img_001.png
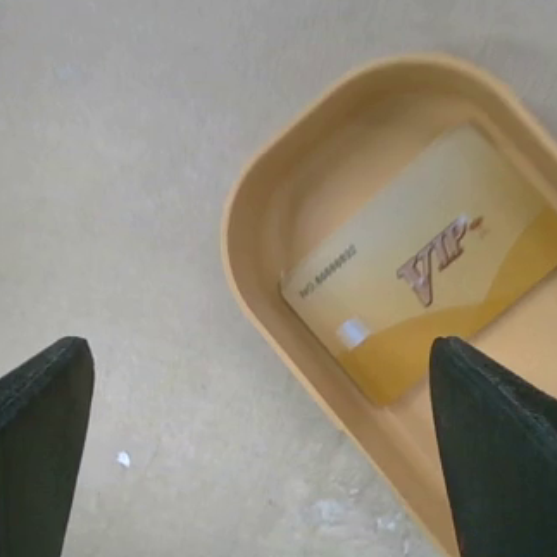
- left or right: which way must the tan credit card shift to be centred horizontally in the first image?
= left
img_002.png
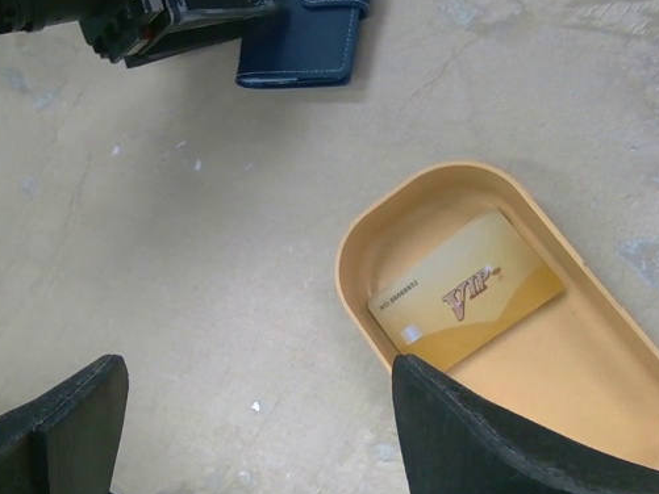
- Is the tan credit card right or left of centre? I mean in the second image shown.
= right
